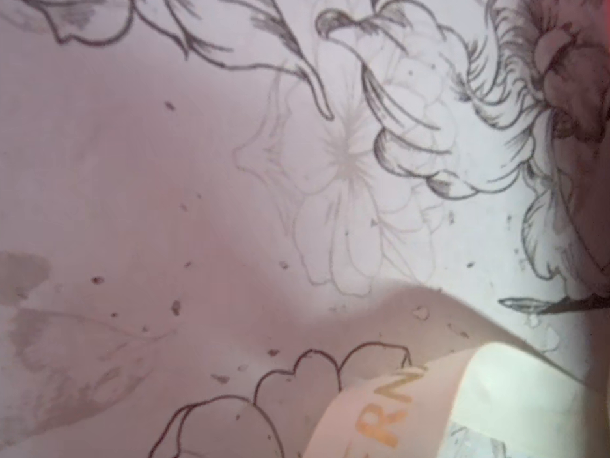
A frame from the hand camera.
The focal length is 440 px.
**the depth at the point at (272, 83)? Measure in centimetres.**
It's roughly 9.6cm from the lens.

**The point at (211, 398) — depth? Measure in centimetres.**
It's about 9.2cm away.

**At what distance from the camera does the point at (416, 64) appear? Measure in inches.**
Approximately 4.2in.

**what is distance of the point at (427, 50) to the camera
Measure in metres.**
Around 0.109m.

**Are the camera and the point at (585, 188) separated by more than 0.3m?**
no

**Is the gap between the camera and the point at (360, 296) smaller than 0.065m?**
no

